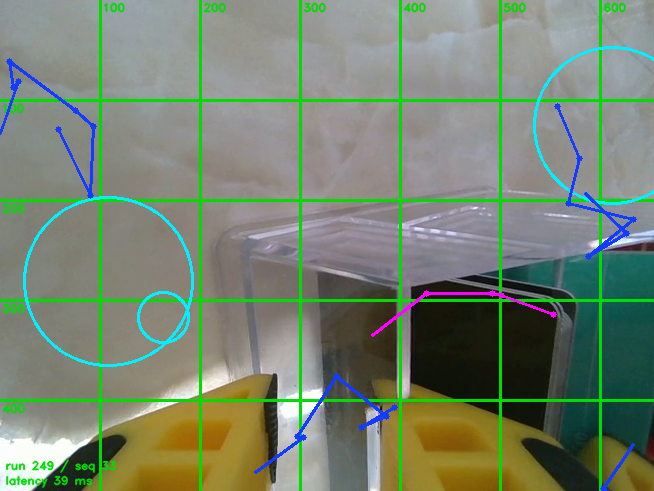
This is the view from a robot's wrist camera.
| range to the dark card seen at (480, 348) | 0.09 m. |
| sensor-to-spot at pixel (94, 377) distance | 0.09 m. |
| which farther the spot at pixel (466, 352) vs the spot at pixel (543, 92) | The spot at pixel (543, 92). |
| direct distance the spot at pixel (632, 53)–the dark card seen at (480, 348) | 0.15 m. |
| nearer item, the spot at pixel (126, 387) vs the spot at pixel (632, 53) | The spot at pixel (126, 387). |
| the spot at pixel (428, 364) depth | 0.10 m. |
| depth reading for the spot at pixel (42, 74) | 0.07 m. |
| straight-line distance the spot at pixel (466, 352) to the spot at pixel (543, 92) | 0.10 m. |
